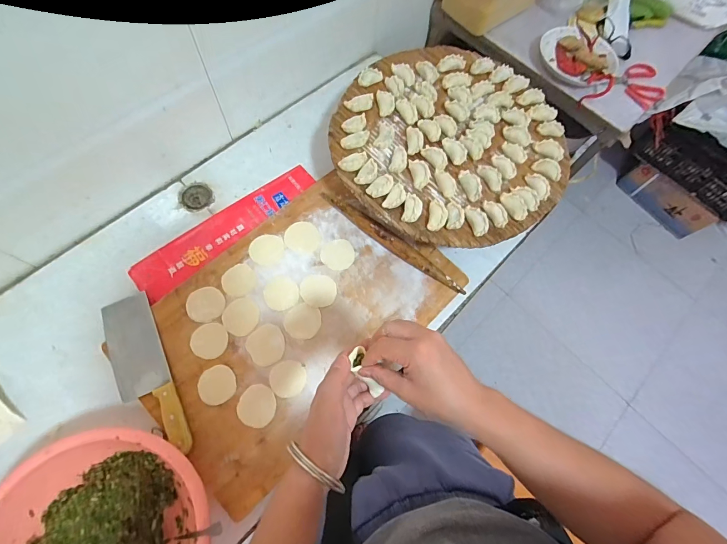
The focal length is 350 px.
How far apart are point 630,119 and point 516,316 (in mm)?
821

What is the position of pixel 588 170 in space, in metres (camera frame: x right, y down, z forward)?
(0.959, -0.435, 1.503)

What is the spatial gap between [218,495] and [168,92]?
0.678m

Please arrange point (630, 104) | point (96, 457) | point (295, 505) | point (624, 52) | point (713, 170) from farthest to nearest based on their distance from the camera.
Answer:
1. point (713, 170)
2. point (624, 52)
3. point (630, 104)
4. point (96, 457)
5. point (295, 505)

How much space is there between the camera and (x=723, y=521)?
4.018 feet

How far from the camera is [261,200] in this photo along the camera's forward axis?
0.745 metres

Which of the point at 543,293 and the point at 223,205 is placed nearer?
the point at 223,205

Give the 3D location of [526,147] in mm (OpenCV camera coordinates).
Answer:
(323, -247, 697)

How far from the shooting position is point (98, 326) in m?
0.627

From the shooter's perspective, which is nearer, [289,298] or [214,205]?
[289,298]

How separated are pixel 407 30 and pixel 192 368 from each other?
1.012 metres

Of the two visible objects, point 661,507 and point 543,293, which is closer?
point 661,507

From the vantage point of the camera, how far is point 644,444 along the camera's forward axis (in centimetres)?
131.4

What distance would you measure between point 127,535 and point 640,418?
1650 millimetres

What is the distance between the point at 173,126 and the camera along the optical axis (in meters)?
0.667

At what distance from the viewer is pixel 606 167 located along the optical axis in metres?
1.764

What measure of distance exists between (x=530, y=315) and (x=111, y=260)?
1.455m

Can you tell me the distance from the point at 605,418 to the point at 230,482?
4.621 ft

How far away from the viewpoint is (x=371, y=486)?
423mm

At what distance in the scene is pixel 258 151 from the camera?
2.579 ft

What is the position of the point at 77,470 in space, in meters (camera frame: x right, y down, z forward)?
(-0.435, 0.302, 0.536)

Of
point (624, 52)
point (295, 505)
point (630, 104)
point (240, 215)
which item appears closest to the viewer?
point (295, 505)

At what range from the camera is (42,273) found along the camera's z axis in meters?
0.657
